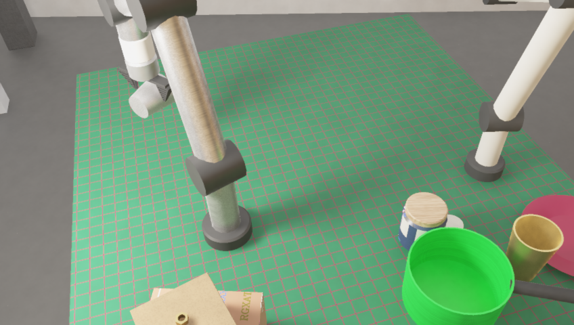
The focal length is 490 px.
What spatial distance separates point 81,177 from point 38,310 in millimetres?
771

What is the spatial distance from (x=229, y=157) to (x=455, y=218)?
1.545 feet

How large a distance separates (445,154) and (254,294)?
59.4cm

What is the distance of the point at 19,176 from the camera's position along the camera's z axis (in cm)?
210.4

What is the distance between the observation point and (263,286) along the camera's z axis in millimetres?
914

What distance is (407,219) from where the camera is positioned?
2.993 feet

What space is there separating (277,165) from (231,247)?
25.3 centimetres

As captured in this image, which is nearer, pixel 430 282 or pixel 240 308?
pixel 240 308

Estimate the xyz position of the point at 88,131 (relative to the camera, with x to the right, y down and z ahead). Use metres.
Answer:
(-0.504, -0.078, 1.252)

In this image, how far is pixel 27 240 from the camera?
6.096 feet

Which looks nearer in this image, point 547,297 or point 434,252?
point 547,297

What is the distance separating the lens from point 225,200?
2.948 ft

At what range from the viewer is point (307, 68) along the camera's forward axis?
1.420 metres

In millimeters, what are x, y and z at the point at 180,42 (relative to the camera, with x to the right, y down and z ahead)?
(-160, -179, 741)

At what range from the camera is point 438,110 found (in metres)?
1.262

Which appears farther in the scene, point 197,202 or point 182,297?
point 197,202

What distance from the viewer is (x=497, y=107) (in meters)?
0.955
